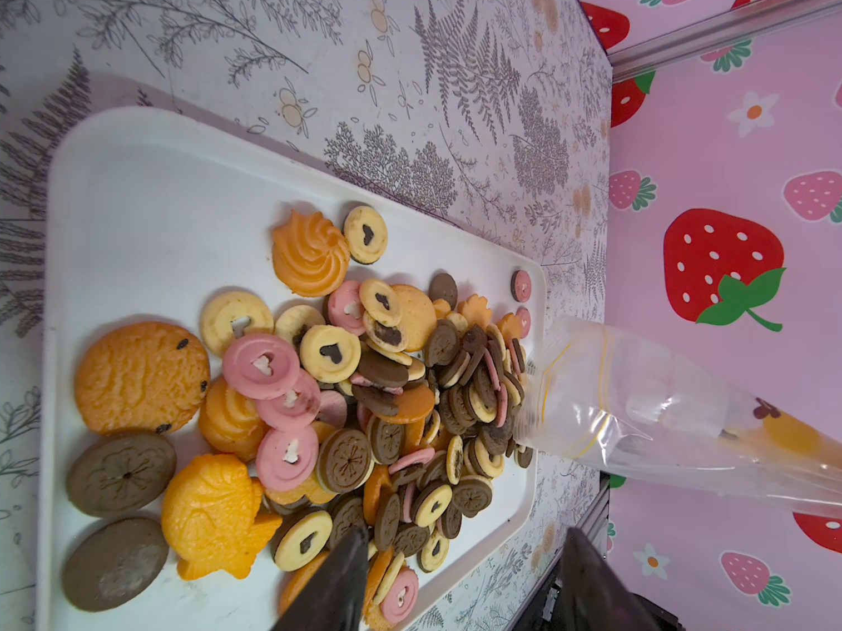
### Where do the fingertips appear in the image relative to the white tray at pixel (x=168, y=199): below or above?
Below.

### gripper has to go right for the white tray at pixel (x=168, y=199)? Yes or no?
No.

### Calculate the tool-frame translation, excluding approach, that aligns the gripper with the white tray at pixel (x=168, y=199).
Left 12.1 centimeters, up 6.4 centimeters.

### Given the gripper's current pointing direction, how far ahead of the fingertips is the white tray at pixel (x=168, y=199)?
9.4 centimeters.

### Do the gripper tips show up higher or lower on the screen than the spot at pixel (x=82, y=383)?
Lower.

